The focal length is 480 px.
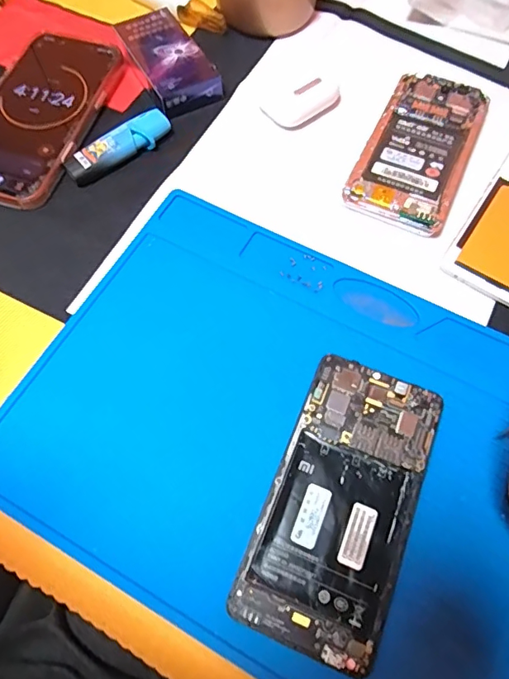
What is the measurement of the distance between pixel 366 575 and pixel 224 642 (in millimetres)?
76

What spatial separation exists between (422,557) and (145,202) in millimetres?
280

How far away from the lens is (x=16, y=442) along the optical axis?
275mm

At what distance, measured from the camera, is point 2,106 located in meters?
0.37

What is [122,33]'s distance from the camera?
1.288 feet

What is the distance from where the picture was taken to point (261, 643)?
231 millimetres

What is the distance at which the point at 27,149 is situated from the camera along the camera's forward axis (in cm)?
35.2

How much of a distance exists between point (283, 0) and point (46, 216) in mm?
273

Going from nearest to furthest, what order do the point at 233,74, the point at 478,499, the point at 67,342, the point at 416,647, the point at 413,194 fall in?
the point at 416,647, the point at 478,499, the point at 67,342, the point at 413,194, the point at 233,74

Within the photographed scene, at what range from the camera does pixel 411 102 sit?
0.37 metres

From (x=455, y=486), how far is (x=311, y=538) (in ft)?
0.28

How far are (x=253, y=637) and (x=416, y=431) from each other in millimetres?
134

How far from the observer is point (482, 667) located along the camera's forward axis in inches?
8.82

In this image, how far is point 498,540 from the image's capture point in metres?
0.25

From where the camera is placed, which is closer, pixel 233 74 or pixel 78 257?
pixel 78 257

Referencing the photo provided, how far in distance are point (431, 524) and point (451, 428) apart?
0.06 meters

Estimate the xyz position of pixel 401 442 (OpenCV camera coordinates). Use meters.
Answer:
(0.081, 0.056, 0.265)

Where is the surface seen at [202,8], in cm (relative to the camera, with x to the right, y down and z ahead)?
(-4.6, -28.7, 42.0)

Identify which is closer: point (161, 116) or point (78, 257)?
point (78, 257)

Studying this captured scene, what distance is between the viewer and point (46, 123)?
36.3 cm

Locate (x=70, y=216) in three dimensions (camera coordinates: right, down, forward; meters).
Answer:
(-0.129, -0.087, 0.340)

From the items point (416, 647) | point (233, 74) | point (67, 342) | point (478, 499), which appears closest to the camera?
point (416, 647)
